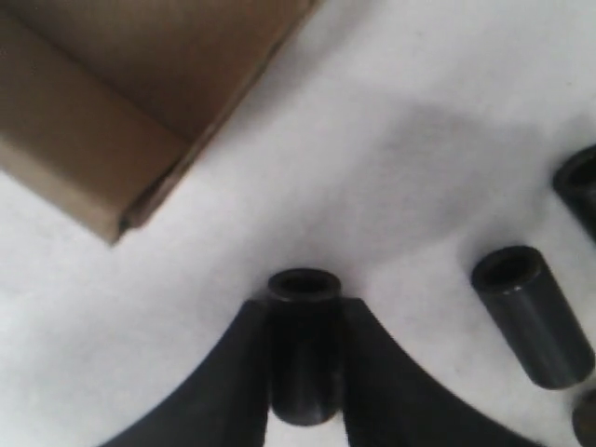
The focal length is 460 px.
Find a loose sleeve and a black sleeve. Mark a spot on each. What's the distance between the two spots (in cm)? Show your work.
Loose sleeve: at (532, 317), depth: about 11.1 cm
Black sleeve: at (305, 346), depth: about 10.4 cm
Offset in the image plane: about 5.4 cm
Depth offset = 11.1 - 10.4 = 0.7 cm
Total distance = sqrt(offset in the image plane^2 + depth offset^2) = sqrt(5.4^2 + 0.7^2) = 5.4 cm
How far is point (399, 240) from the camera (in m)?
0.120
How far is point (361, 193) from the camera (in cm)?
11.6
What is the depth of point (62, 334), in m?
0.119
